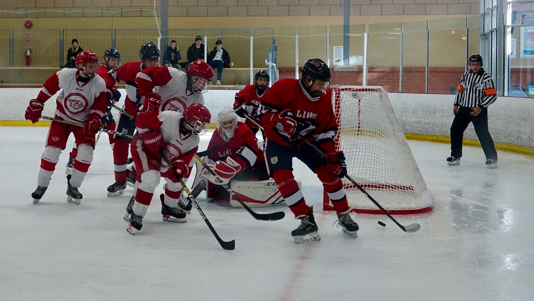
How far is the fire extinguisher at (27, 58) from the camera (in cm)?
2048.4
